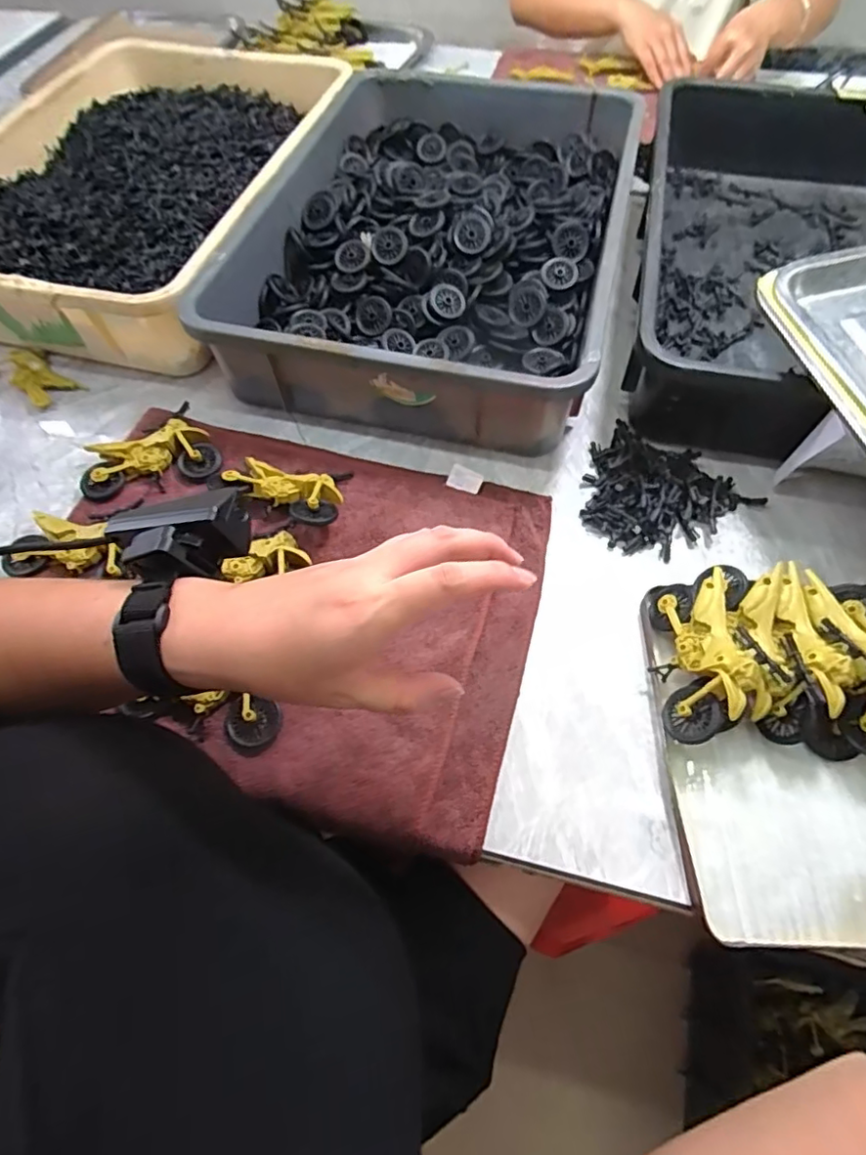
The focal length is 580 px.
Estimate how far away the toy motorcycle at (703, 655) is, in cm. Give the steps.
Endpoints: (667, 587), (706, 742)
Real span ≈ 11.1 cm
Apparent span = sqrt((706 - 667)^2 + (742 - 587)^2) = 160 px
Distance from the camera = focal length * real span / apparent span = 580 * 11.1 / 160 = 40.2 cm
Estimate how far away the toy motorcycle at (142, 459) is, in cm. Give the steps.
Endpoints: (81, 492), (208, 434)
Real span ≈ 12.4 cm
Apparent span = sqrt((208 - 81)^2 + (492 - 434)^2) = 140 px
Distance from the camera = focal length * real span / apparent span = 580 * 12.4 / 140 = 51.4 cm
